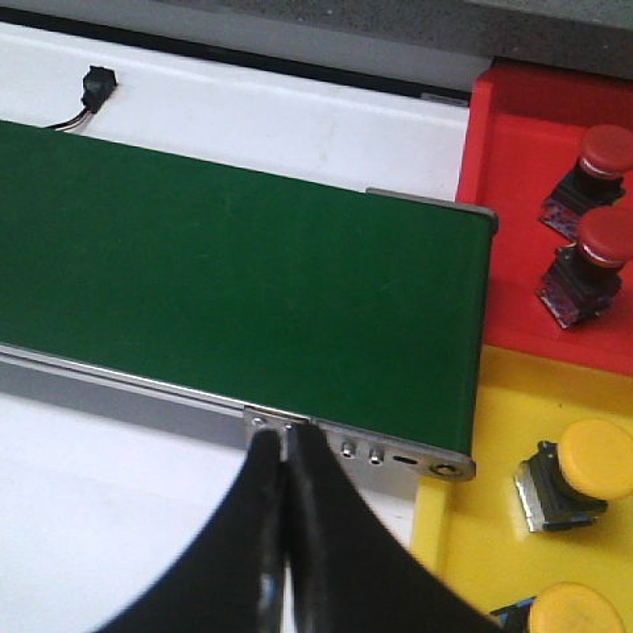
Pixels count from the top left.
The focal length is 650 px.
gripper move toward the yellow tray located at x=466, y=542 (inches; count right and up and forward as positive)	[+4, -7, +7]
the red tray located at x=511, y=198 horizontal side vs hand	right
